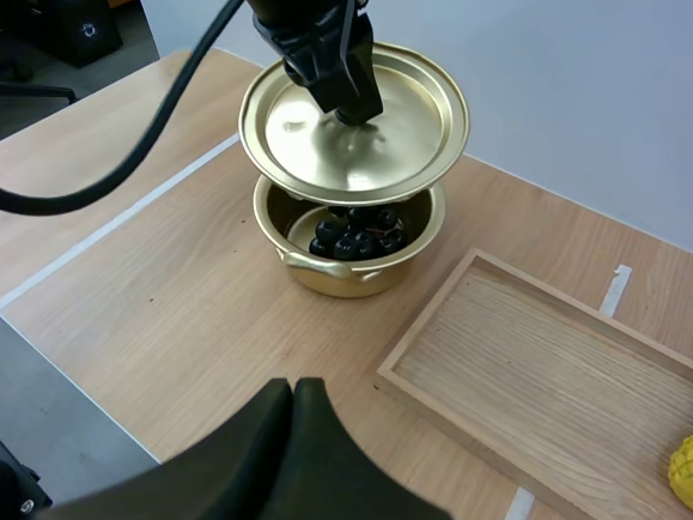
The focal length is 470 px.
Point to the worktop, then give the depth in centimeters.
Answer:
[190, 304], 41.3 centimeters

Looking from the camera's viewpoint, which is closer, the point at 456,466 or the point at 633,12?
the point at 456,466

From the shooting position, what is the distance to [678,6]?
0.349 meters

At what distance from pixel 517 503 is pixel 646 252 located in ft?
0.965

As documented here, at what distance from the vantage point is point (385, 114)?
0.344 metres

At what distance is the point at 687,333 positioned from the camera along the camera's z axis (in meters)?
0.401

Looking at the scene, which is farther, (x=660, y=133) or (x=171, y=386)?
(x=660, y=133)

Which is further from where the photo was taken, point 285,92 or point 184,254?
point 184,254

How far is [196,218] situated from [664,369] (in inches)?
17.59

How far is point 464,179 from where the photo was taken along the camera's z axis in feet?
1.725

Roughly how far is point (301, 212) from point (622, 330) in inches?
12.00

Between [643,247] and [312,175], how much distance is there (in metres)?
0.354

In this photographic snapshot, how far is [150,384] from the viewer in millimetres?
365

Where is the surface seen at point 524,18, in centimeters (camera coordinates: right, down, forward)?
(16.0, -21.7, 41.9)

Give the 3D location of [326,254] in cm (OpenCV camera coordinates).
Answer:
(-1.7, -0.4, 39.1)

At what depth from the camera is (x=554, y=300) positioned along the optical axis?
1.310ft

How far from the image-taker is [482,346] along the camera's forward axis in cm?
38.1

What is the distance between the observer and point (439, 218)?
1.276 feet
